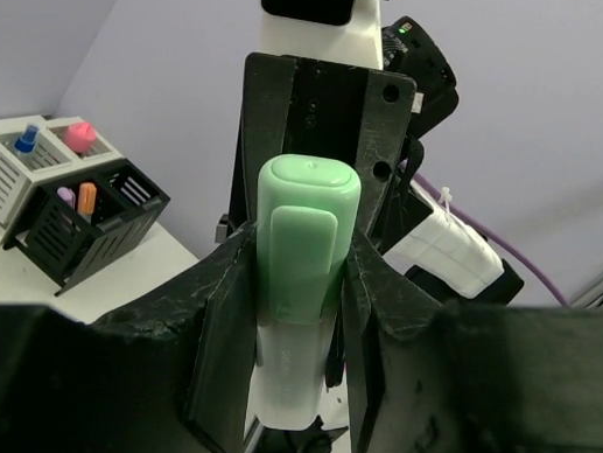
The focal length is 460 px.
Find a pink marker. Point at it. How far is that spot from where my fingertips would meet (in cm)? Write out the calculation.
Where the fingertips would meet: at (300, 234), depth ≈ 14.9 cm
Pink marker: at (79, 138), depth ≈ 71.7 cm
Forward = object depth − fingertip depth = 71.7 − 14.9 = 56.8 cm
Right of the fingertips ≈ -37.2 cm
Down from the fingertips ≈ -8.7 cm
Total distance = √(forward² + right² + down²) = √(56.8² + (-37.2)² + (-8.7)²) = 68.5 cm
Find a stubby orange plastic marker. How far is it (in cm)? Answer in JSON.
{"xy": [88, 190], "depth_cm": 67.1}
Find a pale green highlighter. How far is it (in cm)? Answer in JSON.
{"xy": [308, 195], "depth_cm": 9.9}
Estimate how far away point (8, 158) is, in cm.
61.2
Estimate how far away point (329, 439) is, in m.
0.604
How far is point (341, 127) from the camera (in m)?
0.205
